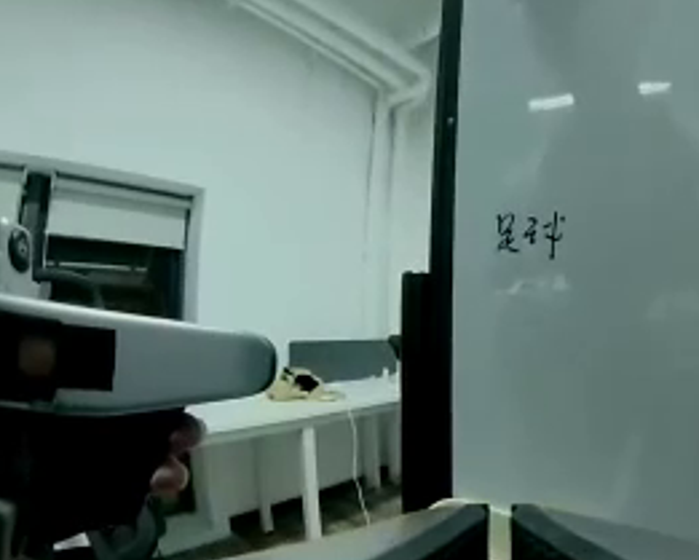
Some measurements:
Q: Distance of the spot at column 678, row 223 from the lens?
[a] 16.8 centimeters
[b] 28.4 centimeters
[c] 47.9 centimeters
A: a
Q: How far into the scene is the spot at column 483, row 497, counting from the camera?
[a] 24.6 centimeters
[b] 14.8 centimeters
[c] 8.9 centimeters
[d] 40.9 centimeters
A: a
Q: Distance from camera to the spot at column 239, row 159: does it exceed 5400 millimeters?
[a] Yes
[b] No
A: b
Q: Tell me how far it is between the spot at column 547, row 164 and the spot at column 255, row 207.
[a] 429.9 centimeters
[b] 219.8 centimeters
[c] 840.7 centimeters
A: b
